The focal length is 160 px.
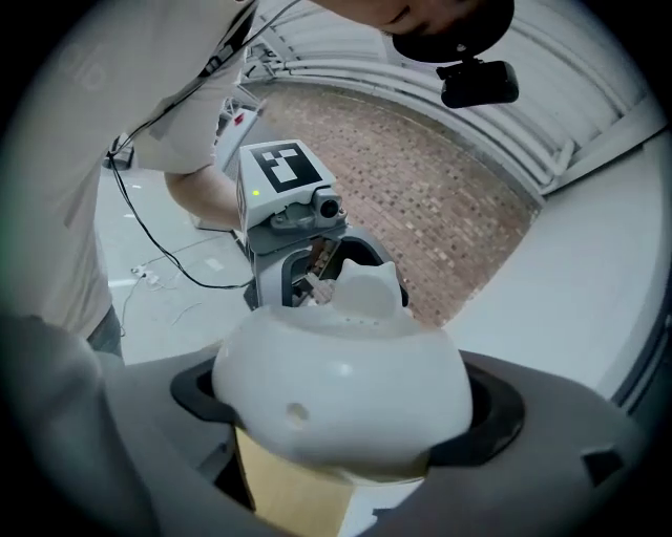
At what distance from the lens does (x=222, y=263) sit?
152.6 centimetres

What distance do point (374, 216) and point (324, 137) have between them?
121.7cm

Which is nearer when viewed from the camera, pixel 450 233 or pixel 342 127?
pixel 450 233

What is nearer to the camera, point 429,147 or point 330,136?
point 429,147

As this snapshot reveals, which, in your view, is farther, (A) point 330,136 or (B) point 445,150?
(A) point 330,136

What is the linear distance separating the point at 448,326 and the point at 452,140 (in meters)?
1.744

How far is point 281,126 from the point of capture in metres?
1.868

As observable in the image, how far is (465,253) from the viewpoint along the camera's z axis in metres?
1.128

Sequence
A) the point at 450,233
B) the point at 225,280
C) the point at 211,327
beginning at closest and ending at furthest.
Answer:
the point at 211,327
the point at 450,233
the point at 225,280

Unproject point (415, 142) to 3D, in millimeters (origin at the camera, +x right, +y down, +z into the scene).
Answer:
(769, -1248, 1224)

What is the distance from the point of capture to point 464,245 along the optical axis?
1.129 m

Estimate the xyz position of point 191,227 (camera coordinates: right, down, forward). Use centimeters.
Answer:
(-177.7, -51.3, 151.2)

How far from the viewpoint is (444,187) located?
1161 millimetres

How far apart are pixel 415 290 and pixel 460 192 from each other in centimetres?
96.5

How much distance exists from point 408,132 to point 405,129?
5.5cm

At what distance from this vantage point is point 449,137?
1.082 metres

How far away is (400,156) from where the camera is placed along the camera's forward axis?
50.99 inches

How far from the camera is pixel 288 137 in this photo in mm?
1817

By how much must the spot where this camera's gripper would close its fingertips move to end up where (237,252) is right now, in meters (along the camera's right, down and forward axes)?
(-1.273, -0.268, 1.750)

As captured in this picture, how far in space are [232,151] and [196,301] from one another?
1655 millimetres

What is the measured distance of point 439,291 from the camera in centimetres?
122.8

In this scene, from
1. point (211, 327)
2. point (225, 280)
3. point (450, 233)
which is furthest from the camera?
point (225, 280)

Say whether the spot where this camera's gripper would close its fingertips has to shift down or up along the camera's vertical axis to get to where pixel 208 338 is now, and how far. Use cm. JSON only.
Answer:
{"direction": "down", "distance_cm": 44.3}

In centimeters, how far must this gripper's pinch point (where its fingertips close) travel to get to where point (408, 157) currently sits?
175.4

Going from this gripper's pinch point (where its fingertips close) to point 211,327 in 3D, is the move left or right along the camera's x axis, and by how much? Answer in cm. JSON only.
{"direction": "left", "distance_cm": 93.4}

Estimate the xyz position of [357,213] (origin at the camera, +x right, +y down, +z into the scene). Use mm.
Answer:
(200, -539, 1489)

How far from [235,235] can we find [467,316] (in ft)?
9.198
